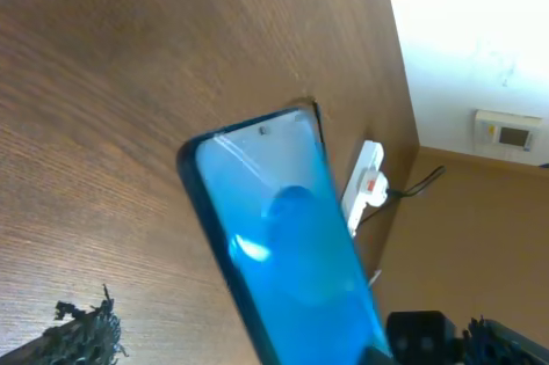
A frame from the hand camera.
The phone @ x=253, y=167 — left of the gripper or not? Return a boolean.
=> True
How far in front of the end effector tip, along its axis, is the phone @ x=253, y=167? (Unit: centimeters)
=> 4.7
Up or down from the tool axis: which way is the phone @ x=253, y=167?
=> up
